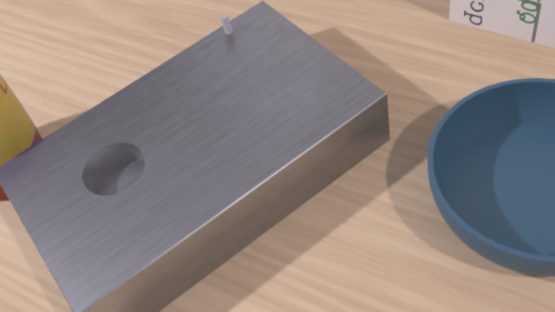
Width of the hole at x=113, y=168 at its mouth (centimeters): 3.0 centimeters
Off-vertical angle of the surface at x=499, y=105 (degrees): 13°
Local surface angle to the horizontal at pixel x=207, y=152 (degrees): 0°
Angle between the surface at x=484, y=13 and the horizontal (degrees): 90°
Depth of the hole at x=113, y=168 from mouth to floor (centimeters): 1.3 centimeters
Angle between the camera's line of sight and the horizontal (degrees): 51°
